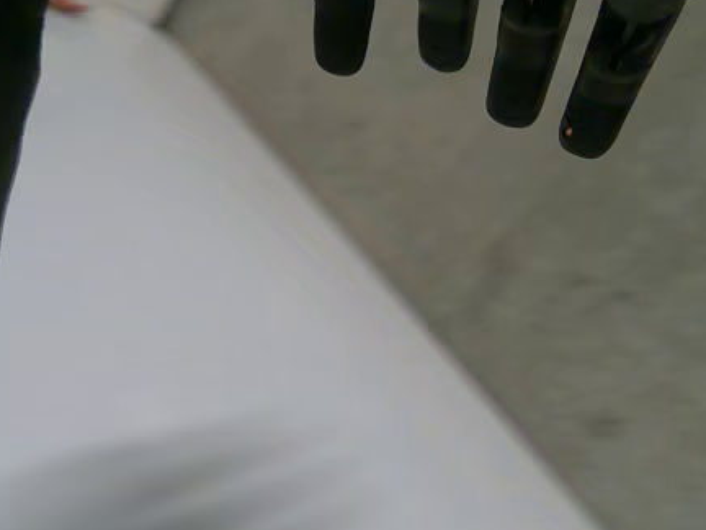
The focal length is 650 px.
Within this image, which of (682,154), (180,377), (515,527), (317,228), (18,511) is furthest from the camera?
(317,228)

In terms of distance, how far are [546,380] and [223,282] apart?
0.345 m

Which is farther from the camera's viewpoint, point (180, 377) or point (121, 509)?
point (180, 377)

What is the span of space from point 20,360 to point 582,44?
1.868ft

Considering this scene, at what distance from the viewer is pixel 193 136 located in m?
0.677

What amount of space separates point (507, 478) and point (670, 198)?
0.289m

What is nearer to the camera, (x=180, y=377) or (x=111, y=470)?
(x=111, y=470)

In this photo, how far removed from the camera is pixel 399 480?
43.0 centimetres

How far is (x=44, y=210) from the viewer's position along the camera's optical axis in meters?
0.398

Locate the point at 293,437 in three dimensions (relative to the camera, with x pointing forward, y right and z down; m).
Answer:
(0.388, -0.037, 0.106)

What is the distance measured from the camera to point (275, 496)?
0.337 m

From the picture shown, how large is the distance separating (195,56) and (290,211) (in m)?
0.339

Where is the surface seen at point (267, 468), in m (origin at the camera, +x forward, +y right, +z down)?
(0.349, -0.048, 0.113)

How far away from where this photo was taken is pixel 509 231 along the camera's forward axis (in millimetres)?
666

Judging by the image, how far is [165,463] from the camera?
0.304 m

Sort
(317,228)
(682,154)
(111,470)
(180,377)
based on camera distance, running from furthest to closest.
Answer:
(317,228) → (682,154) → (180,377) → (111,470)

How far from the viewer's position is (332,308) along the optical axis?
576mm

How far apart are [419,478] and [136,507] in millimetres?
232

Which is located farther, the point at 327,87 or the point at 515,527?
the point at 327,87

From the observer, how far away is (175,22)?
36.23 inches

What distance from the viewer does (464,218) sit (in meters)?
0.691

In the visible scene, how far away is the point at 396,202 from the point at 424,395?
248 millimetres

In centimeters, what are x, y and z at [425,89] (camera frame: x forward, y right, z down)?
(72.1, 7.9, -19.1)
